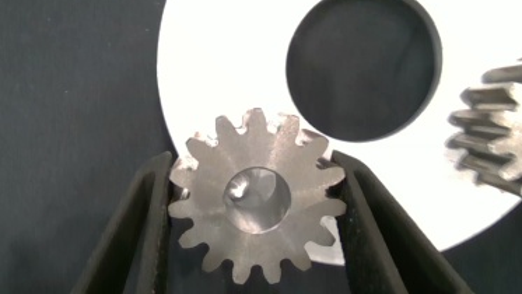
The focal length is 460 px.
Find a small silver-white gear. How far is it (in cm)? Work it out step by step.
Location: (255, 175)
Opposite edges: (253, 109), (259, 265)
Size in pixels = √((259 - 253)² + (265 - 109)²) = 156 px
Actual size ≈ 3.6 cm
Distance from the camera = focal length · actual size / size in pixels = 460 · 3.6 / 156 = 10.6 cm
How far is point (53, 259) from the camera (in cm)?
18.4
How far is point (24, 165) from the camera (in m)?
0.179
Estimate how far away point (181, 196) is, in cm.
10.9
